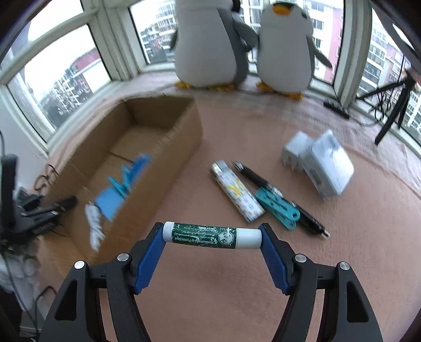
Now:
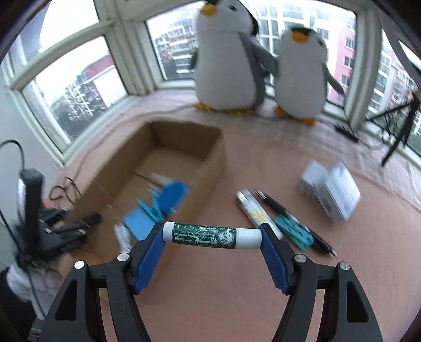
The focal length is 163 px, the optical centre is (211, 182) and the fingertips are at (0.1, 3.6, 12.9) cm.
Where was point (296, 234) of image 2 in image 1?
[280, 209]
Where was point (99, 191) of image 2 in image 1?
[74, 172]
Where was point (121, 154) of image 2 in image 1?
[96, 134]
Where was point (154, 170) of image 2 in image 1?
[128, 148]
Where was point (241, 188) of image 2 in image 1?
[217, 160]
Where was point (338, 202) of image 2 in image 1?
[329, 176]
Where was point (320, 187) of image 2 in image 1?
[307, 159]
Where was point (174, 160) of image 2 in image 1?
[148, 136]
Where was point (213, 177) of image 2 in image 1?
[184, 147]
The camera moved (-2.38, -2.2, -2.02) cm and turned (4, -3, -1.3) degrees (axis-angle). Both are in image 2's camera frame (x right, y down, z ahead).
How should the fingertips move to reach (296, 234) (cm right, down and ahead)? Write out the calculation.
Same point in image 1: (280, 209)
Lens distortion: too large to triangulate
Estimated depth ≈ 16.4 cm
Right of the camera ≈ 9.9 cm
Down from the camera ≈ 6.0 cm
From the fingertips = (right, down, depth) - fingertips = (9.9, 6.0, 16.4) - (0.1, 3.6, 12.9) = (9.8, 2.4, 3.5) cm
Would the fingertips close on that exact spot? no
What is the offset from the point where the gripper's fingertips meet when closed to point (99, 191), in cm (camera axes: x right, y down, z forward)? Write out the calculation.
Same point in image 1: (74, 172)
Lens distortion: too large to triangulate
Estimated depth ≈ 22.9 cm
Right of the camera ≈ -18.9 cm
Down from the camera ≈ 1.4 cm
From the fingertips = (right, down, depth) - fingertips = (-18.9, 1.4, 22.9) - (0.1, 3.6, 12.9) = (-19.0, -2.2, 10.0) cm
Would the fingertips close on that exact spot? no
